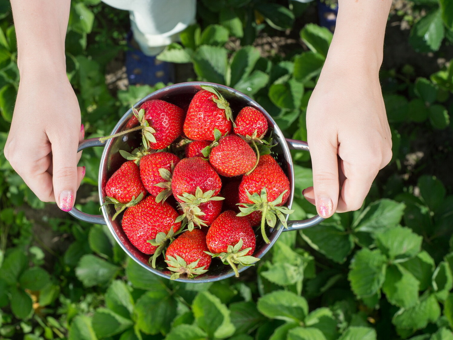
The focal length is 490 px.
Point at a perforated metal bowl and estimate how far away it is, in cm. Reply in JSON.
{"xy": [134, 141], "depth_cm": 50.4}
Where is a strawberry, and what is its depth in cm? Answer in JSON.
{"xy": [265, 193], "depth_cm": 45.1}
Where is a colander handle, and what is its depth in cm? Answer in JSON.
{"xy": [316, 217], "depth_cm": 45.3}
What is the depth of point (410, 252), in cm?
65.2
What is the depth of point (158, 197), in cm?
47.2
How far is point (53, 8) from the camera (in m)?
0.47
